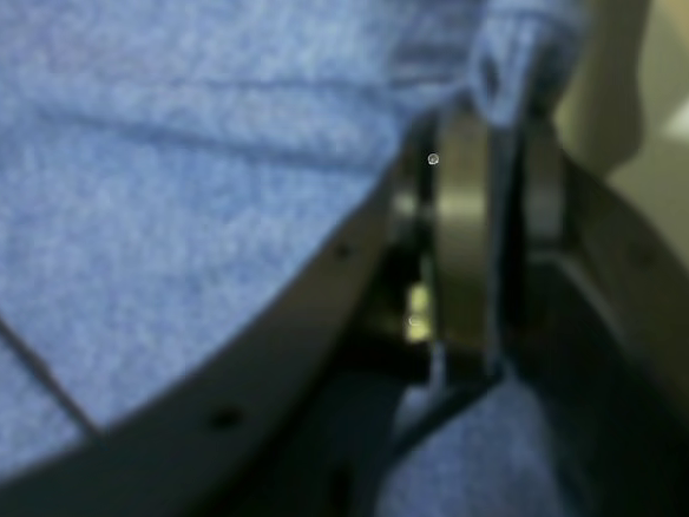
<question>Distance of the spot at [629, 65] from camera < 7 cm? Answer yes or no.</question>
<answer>No.</answer>
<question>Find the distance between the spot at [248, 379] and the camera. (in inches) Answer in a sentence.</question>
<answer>The camera is separated from the spot at [248, 379] by 2.7 in.</answer>
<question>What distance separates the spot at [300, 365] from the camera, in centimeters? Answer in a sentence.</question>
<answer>In this image, the depth of the spot at [300, 365] is roughly 6.9 cm.</answer>
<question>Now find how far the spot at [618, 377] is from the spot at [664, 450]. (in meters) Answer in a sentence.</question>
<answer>The Euclidean distance from the spot at [664, 450] to the spot at [618, 377] measures 0.010 m.</answer>
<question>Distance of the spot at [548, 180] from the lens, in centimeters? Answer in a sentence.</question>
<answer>Seen from the camera, the spot at [548, 180] lies at a depth of 8.5 cm.</answer>
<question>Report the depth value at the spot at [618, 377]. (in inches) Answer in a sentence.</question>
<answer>The range from the camera to the spot at [618, 377] is 2.7 in.</answer>
